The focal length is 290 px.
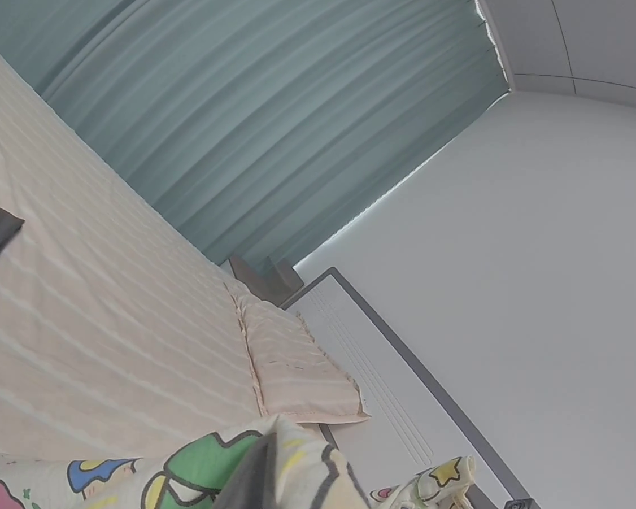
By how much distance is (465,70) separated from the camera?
6.001ft

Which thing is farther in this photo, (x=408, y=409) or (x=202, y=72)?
(x=202, y=72)

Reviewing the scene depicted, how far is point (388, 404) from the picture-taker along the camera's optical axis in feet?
3.118

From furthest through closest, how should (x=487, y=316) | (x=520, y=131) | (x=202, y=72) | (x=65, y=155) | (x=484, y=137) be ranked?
(x=484, y=137)
(x=520, y=131)
(x=202, y=72)
(x=487, y=316)
(x=65, y=155)

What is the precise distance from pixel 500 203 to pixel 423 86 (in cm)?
95.8

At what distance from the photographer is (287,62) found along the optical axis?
1.437 m

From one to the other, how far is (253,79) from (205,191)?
0.661 meters

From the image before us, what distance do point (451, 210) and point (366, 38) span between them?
1.099 m

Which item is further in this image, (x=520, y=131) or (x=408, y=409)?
(x=520, y=131)

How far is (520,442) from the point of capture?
25.15 inches

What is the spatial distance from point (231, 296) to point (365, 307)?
0.614 m

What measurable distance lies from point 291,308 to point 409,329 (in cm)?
69.4

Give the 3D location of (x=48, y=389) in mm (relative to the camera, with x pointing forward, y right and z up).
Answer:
(258, -351, -170)

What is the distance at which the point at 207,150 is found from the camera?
4.832ft

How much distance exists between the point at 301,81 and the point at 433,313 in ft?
4.434

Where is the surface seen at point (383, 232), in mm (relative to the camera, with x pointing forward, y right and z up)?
(1704, 381, 131)

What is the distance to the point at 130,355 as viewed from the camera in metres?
0.464

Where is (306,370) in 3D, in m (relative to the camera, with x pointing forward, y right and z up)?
(0.978, -0.036, -0.405)

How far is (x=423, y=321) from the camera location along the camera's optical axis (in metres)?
1.138

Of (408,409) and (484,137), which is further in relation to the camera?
(484,137)

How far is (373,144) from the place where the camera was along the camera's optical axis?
1.824 metres

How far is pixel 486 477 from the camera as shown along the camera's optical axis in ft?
2.023

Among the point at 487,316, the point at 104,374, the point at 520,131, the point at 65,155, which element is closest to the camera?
the point at 104,374
